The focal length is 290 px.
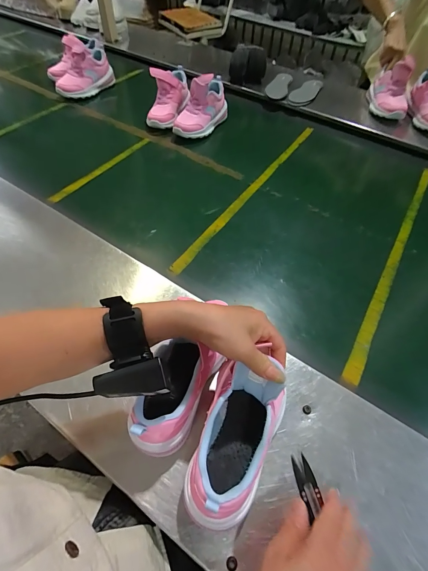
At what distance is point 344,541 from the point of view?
0.885 ft

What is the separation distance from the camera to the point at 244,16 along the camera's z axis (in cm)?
177.7

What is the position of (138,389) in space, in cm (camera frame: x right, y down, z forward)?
(-7.2, 10.0, 28.0)

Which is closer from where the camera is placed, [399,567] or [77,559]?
[77,559]

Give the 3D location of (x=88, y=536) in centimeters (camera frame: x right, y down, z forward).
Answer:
(-11.0, 22.1, 25.6)

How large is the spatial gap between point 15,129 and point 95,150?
229 mm

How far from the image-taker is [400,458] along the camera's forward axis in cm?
36.9

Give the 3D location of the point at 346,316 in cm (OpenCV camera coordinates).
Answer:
(23.1, 5.4, 51.0)

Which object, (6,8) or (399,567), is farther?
(6,8)

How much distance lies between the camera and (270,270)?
0.560 meters

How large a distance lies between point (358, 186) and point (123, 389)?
1296mm

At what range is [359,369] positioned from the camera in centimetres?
45.4

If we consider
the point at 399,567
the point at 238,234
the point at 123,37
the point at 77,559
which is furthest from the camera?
the point at 123,37

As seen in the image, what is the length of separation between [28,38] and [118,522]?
72.70 inches

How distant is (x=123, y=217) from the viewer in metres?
0.622

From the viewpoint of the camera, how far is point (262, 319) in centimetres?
30.5

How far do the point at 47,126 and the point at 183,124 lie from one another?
40.8 centimetres

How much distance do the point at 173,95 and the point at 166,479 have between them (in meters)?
0.899

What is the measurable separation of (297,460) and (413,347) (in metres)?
1.207

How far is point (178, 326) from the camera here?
0.918ft

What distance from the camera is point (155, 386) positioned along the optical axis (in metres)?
0.278

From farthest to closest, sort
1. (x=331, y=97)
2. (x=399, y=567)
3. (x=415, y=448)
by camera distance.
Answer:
(x=331, y=97)
(x=415, y=448)
(x=399, y=567)

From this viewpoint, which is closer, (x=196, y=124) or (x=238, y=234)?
(x=238, y=234)
